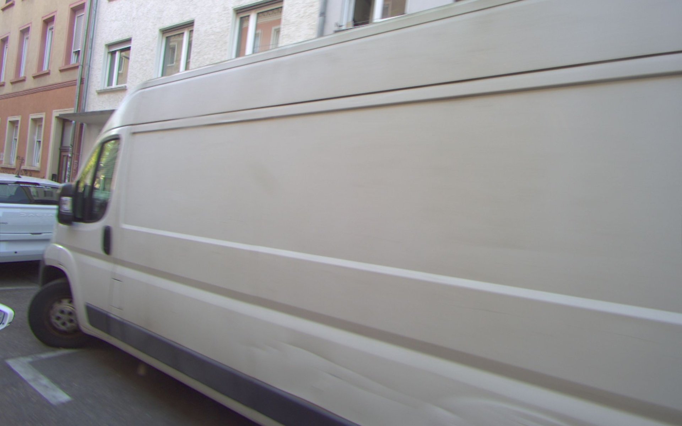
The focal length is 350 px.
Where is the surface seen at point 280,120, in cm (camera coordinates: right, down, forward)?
(-32, -51, 182)

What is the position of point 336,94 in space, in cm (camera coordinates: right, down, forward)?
(-3, -54, 155)

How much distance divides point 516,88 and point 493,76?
0.25 metres

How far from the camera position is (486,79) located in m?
1.11

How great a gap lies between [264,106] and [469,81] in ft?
3.88

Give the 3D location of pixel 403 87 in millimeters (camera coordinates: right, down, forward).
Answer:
(217, -461, 1241)

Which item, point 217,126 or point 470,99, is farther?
point 217,126

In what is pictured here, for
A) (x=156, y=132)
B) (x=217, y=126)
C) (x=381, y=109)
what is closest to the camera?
(x=381, y=109)

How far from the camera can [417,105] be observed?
126cm

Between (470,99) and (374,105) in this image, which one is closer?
(470,99)

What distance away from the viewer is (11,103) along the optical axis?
46.1 feet

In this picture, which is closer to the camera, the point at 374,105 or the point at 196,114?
the point at 374,105

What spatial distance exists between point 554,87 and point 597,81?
272mm

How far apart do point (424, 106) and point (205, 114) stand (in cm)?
150

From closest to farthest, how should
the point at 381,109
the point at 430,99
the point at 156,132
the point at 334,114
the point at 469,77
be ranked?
the point at 469,77 < the point at 430,99 < the point at 381,109 < the point at 334,114 < the point at 156,132

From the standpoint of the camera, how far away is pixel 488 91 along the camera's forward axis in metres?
1.12

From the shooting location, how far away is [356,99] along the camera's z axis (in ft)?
5.38

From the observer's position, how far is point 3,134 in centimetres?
1432

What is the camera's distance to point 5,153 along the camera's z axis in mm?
14179

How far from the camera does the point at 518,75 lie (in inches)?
41.6

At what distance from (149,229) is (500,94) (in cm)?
228

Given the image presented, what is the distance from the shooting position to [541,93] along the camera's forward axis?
41.7 inches

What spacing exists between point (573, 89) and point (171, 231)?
7.41 ft
